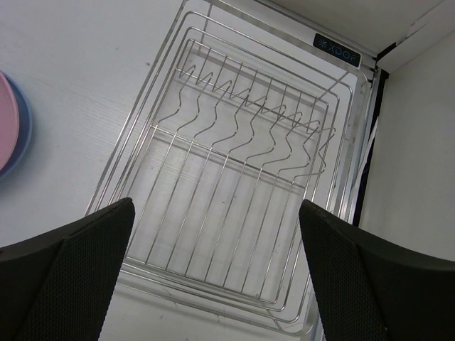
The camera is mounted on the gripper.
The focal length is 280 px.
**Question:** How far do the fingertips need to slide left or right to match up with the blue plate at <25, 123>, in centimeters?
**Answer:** 27.7 cm to the left

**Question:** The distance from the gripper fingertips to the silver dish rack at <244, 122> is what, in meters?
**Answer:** 0.358 m

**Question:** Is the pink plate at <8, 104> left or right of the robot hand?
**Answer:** left

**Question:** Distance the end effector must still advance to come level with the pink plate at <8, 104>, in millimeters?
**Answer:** 240 mm

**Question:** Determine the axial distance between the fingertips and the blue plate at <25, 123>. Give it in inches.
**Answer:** 8.4 in

